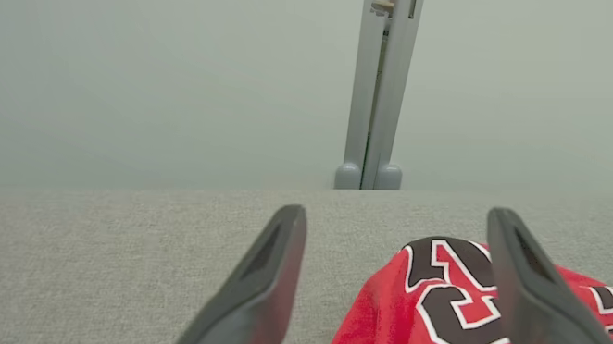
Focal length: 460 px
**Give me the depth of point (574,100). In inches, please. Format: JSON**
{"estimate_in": 26.7}

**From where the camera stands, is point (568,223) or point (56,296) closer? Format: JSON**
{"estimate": "point (56,296)"}

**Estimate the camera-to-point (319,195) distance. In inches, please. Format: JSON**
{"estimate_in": 15.6}

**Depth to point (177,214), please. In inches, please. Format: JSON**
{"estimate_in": 14.0}

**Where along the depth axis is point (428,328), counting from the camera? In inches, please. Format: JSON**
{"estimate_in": 7.4}

